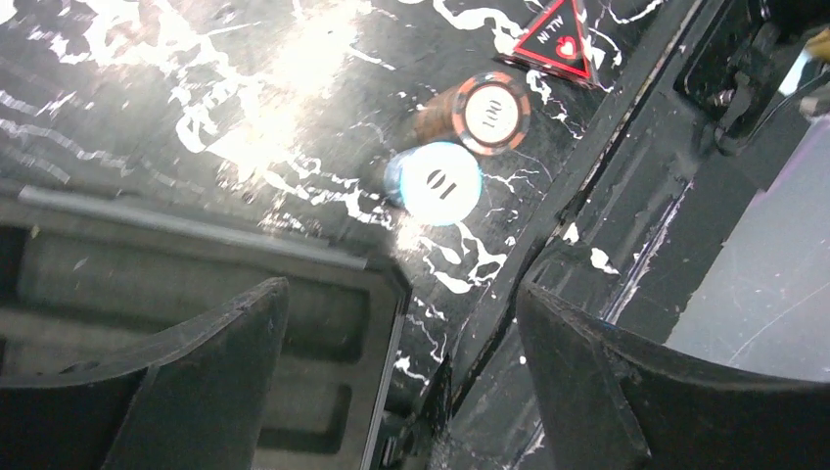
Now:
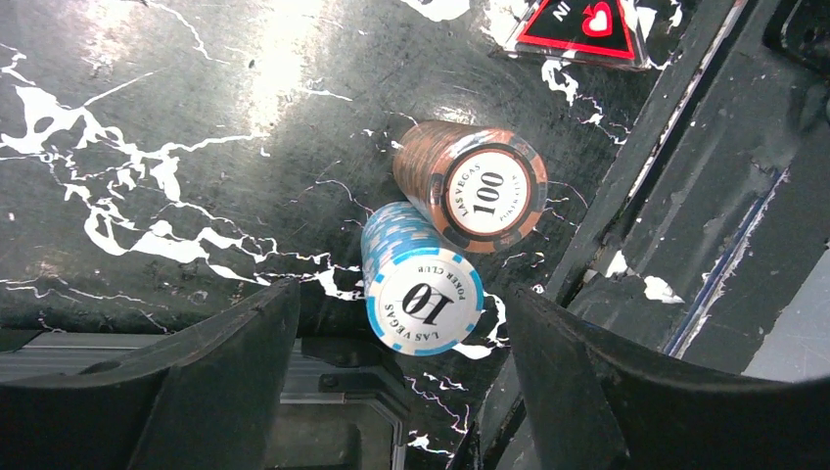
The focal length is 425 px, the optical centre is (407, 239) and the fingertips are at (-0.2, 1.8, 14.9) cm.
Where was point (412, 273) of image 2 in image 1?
[436, 158]
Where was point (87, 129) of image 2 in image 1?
[200, 54]
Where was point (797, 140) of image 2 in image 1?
[698, 160]
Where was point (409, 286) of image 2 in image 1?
[431, 170]
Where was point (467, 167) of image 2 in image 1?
[481, 94]
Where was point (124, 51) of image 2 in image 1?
[243, 3]
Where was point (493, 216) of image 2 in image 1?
[493, 130]
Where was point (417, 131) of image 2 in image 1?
[439, 94]
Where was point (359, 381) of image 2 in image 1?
[376, 260]
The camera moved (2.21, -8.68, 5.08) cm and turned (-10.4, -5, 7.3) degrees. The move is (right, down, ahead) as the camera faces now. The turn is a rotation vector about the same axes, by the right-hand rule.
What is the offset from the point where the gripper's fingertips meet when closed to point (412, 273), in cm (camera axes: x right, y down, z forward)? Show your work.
Match in image 1: (436, 158)
Lens distortion: small
Without the rotation = (436, 158) rotated by (10.4, 5, -7.3) degrees = (460, 67)
Parallax in y = 67 − 273 = -206 px
Pixels from centre = 67 − 239 = -172 px
Depth = (focal length × move down − pixels from centre × move ahead) ÷ parallax = (425 × (-8.68) − (-172) × 5.08) ÷ (-206) = (-3689 − (-873.76)) ÷ (-206) = -2815.24 ÷ (-206) = 13.7 cm
Right of the camera = (x − centre x) × depth ÷ focal length = (412 − 407) × 13.7 ÷ 425 = 0.2 cm
Down from the camera = (y − centre y) × depth ÷ focal length = (273 − 239) × 13.7 ÷ 425 = 1.1 cm
Offset = (right, down, depth) − fingertips = (0.2, 1.1, 13.7) − (-0.2, 1.8, 14.9) = (0.4, -0.7, -1.2) cm
If I closed now, would that point be between the fingertips? maybe
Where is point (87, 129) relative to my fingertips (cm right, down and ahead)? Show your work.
Match in image 1: (200, 54)
Lens distortion: small
Without the rotation = (200, 54) rotated by (10.4, 5, -7.3) degrees = (199, -8)
Parallax in y = -8 − 129 = -137 px
Pixels from centre = -8 − 239 = -247 px
Depth = (focal length × move down − pixels from centre × move ahead) ÷ parallax = (425 × (-8.68) − (-247) × 5.08) ÷ (-137) = (-3689 − (-1254.76)) ÷ (-137) = -2434.24 ÷ (-137) = 17.8 cm
Right of the camera ≈ -13.6 cm
Down from the camera ≈ -4.7 cm
Offset = (right, down, depth) − fingertips = (-13.6, -4.7, 17.8) − (-0.2, 1.8, 14.9) = (-13.4, -6.5, 2.9) cm
If I closed now, would that point be between the fingertips? no
